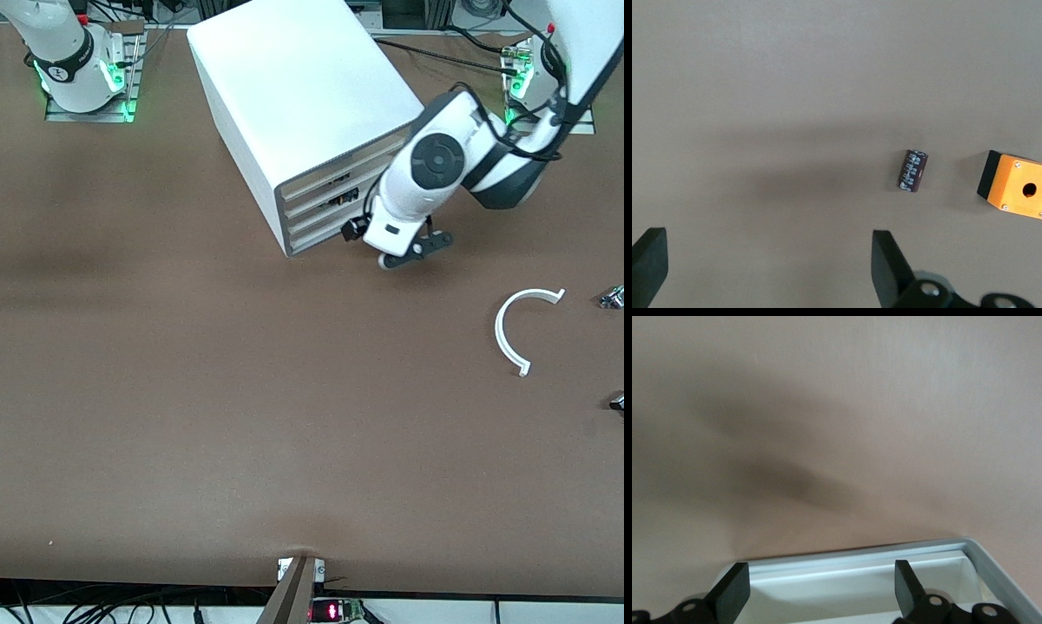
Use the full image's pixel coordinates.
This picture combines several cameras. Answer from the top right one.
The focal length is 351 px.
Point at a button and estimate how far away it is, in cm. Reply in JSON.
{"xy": [1029, 189], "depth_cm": 51.3}
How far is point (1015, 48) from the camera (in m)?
0.533
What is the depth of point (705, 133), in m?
0.548
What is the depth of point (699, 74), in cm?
53.5
